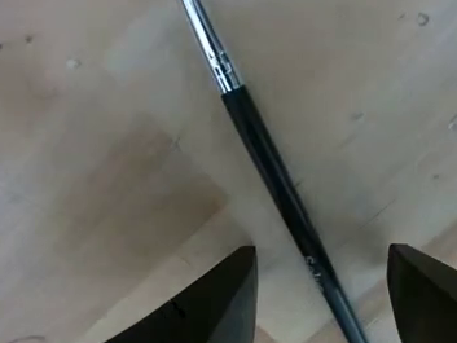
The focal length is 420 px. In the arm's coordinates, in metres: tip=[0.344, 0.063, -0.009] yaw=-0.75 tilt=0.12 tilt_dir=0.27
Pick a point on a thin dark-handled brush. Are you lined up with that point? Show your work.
Thin dark-handled brush: at (273, 179)
Going straight down, the gripper lands at: (330, 262)
Offset right in the image ≈ -0.015 m
Offset up in the image ≈ 0.023 m
Image right, in the arm's axes = (cos(yaw), sin(yaw)) = (cos(-0.75), sin(-0.75)) = (0.732, -0.682)
Image up, in the arm's axes = (-sin(yaw), cos(yaw)) = (0.682, 0.732)
Move = offset right × image right + offset up × image up = -0.015 × (0.732, -0.682) + 0.023 × (0.682, 0.732) = (0.005, 0.027) m
Target = tip + move = (0.344, 0.063) + (0.005, 0.027) = (0.349, 0.090) m
Distance to move = √(0.005² + 0.027²) = 0.027 m
Lined up (within 0.02 m)? 0.027 ≥ 0.02, so no
